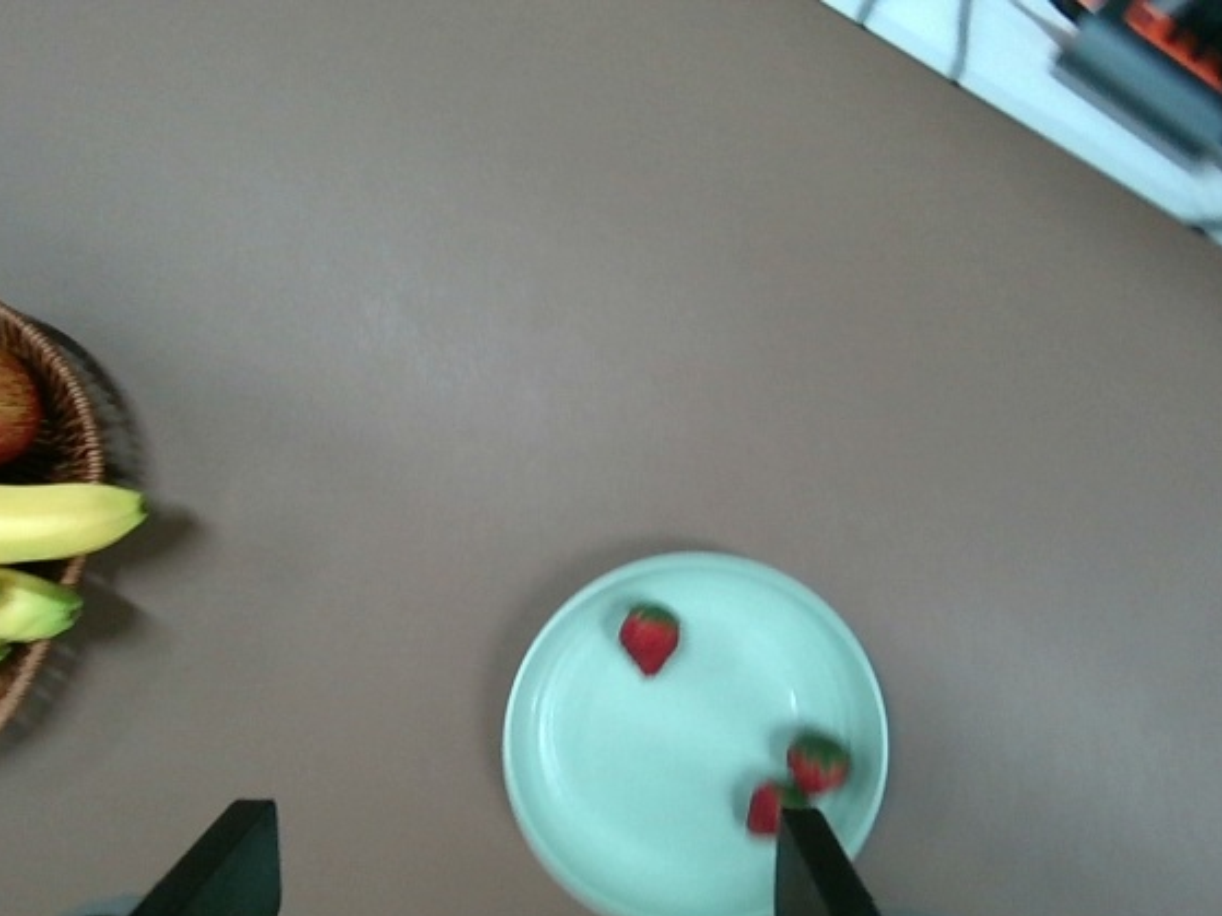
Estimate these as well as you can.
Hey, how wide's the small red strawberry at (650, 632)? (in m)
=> Around 0.030 m
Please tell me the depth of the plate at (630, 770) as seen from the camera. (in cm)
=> Around 46.0 cm
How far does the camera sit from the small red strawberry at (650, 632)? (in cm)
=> Around 44.1 cm
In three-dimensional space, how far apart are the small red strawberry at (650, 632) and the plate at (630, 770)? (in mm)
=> Around 80 mm
